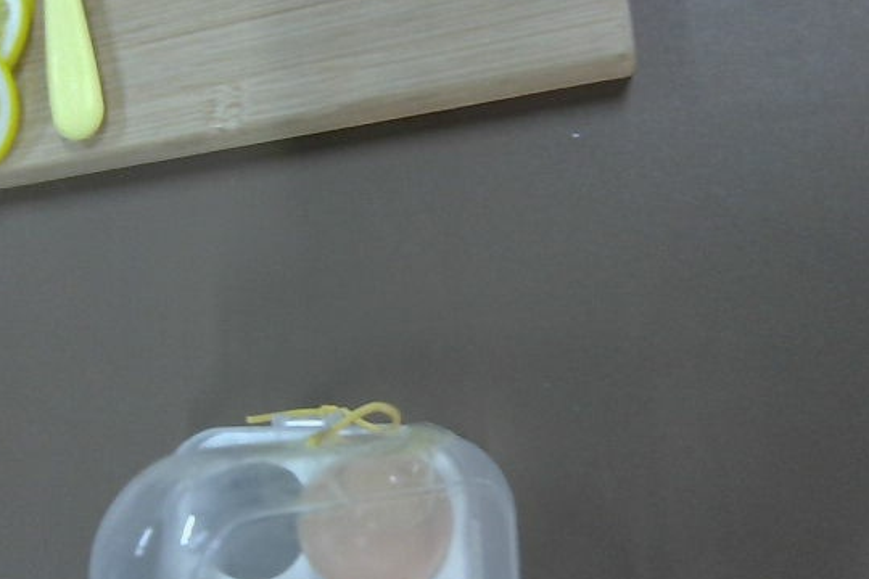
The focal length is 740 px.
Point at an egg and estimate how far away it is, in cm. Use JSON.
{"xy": [399, 517], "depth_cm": 21.4}
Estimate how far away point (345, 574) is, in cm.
21.2
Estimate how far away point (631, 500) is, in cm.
23.4
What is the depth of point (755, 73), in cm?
23.8
